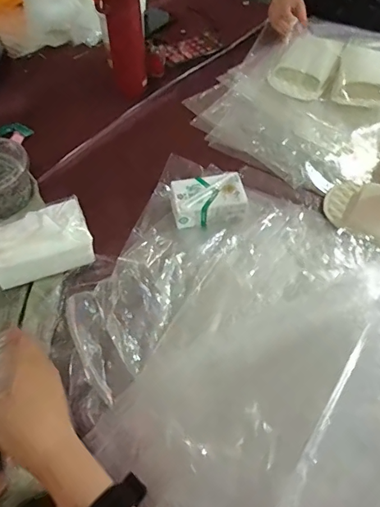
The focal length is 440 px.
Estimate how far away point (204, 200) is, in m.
0.656
